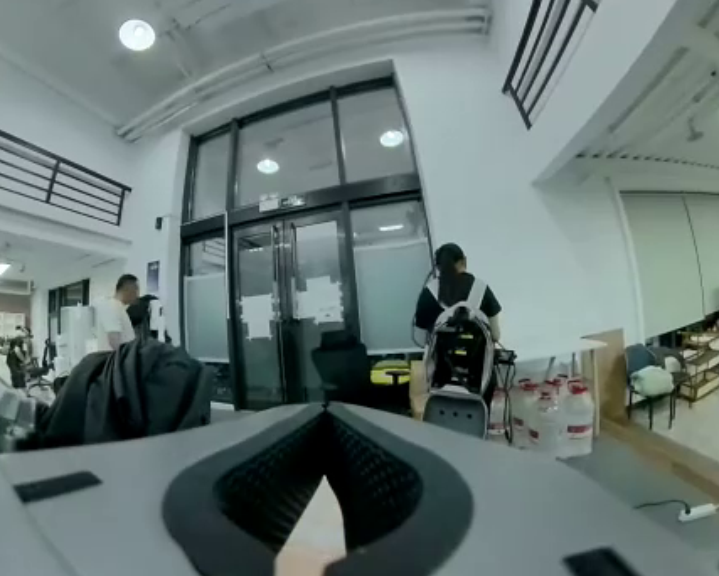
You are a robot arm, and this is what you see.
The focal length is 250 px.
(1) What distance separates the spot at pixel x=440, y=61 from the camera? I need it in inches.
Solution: 100.4 in
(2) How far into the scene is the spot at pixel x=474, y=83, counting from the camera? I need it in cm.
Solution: 245.4 cm
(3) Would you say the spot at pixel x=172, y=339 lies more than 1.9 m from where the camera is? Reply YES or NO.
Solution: YES
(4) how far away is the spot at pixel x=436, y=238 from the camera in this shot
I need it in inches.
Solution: 95.6 in
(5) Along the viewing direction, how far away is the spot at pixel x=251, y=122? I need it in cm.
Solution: 334.5 cm
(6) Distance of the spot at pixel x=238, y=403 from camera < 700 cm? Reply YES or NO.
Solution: YES
